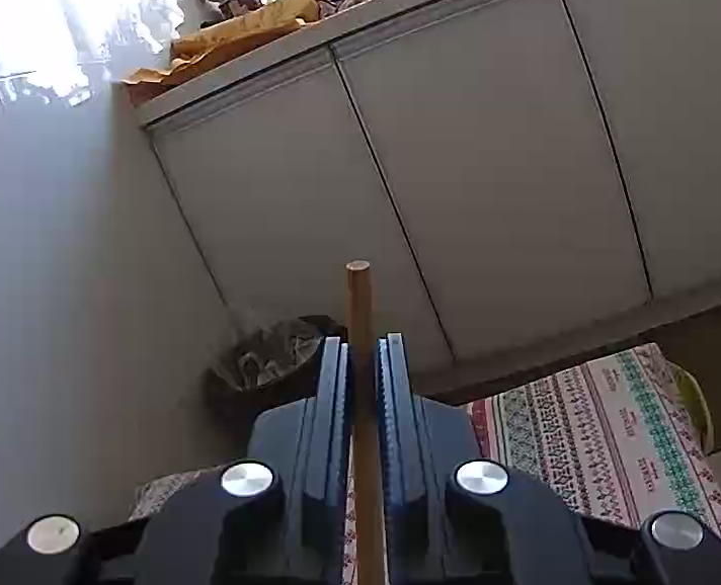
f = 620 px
Q1. So is the spot at (11, 257) further from the camera than 300 millimetres, would you say?
A1. yes

Q2. Measured from the camera, is the spot at (632, 82) farther than the spot at (0, 140)?
A2. yes

Q3. Looking at this photo, what's the depth of the spot at (641, 291) (millimeters)? A rough figure will do. Spell it out.
A3. one thousand ninety-five millimetres

Q4. Depth estimate for the spot at (211, 184), please. [millimeters] A rough figure will do. Spell it out.
A4. one thousand one hundred forty-nine millimetres

Q5. Can you tell how far the spot at (139, 136) is from the camera (millimeters)? A rough figure will do. Spell it out.
A5. one thousand one hundred six millimetres

Q6. Please tell me the depth of the spot at (428, 216) as seen from the camera. [millimeters] A rough figure will do. Spell it out.
A6. one thousand ninety-nine millimetres

Q7. Please compute the straight-line distance between the spot at (11, 257) and the spot at (139, 136). [millimeters] A rough figure will do. Spell it out.
A7. four hundred forty-five millimetres

Q8. how far the spot at (0, 140) from the spot at (632, 82)
[millimeters] A rough figure will do. Spell it out.
A8. one thousand one millimetres

